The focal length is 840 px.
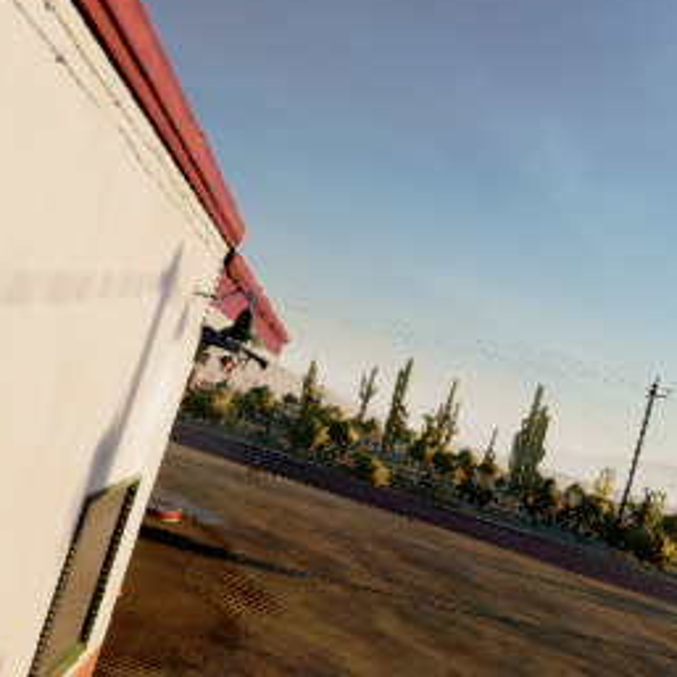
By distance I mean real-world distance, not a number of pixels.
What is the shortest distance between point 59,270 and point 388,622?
546 inches

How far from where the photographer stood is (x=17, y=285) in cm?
332

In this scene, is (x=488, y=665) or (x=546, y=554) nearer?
(x=488, y=665)

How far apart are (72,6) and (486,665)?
14.9 meters

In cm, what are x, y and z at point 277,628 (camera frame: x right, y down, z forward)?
(-104, 449, 1356)

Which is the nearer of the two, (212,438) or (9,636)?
(9,636)

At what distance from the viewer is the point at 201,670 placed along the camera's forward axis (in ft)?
35.0

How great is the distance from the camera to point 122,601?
12.1 meters

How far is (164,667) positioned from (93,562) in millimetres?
4059

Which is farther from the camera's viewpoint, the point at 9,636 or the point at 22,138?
the point at 9,636

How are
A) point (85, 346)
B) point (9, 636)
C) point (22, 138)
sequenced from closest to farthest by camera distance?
1. point (22, 138)
2. point (85, 346)
3. point (9, 636)

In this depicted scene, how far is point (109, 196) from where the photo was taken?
414 cm

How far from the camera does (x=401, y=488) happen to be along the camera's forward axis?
41.1m

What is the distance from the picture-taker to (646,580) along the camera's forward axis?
34258 millimetres

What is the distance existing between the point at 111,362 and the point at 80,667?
3617 millimetres

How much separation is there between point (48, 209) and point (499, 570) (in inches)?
945

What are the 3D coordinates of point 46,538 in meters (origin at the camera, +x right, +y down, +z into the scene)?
(-1.78, 1.20, 4.98)

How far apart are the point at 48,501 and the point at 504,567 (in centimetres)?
2314

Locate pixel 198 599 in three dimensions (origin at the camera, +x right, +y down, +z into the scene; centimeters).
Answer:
(-232, 415, 1369)

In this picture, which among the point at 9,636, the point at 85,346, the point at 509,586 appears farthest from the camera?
the point at 509,586

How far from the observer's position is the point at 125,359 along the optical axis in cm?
554

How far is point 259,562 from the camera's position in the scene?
17.7 metres

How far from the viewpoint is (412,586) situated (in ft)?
66.7
